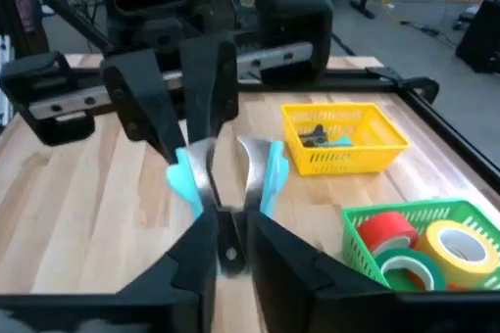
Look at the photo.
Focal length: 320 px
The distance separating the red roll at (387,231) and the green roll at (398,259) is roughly 1.1 inches.
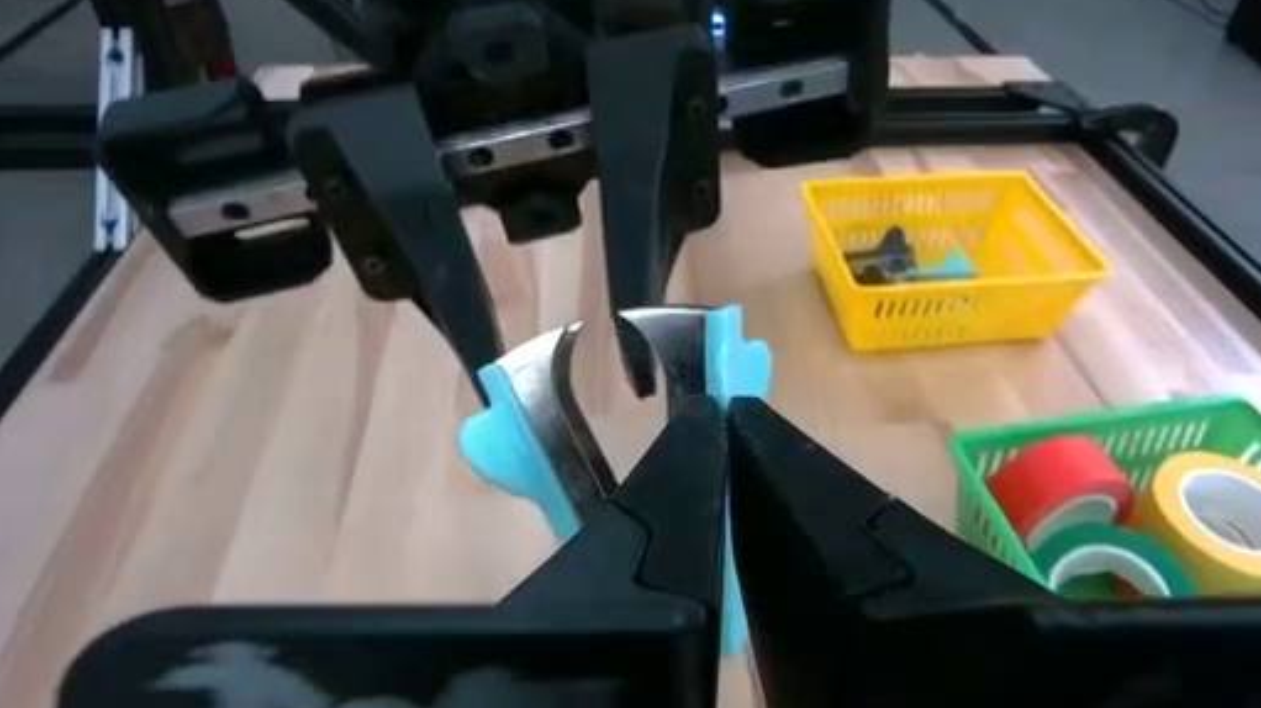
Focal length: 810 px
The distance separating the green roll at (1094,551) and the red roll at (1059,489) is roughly 1.1 inches.
